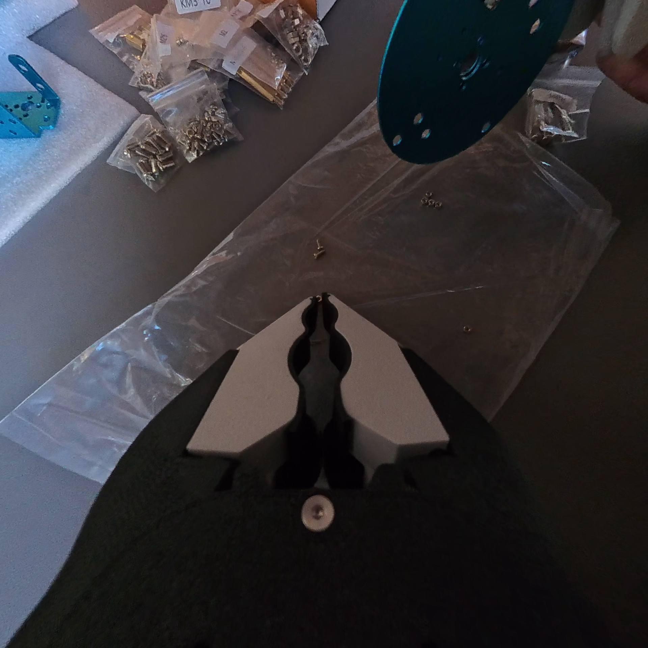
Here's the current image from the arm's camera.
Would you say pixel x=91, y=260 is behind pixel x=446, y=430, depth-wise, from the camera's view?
yep

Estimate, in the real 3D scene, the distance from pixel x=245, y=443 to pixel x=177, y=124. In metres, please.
about 0.202 meters

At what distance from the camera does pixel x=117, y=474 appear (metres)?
about 0.059 meters

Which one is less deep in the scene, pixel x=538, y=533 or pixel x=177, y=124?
pixel x=538, y=533

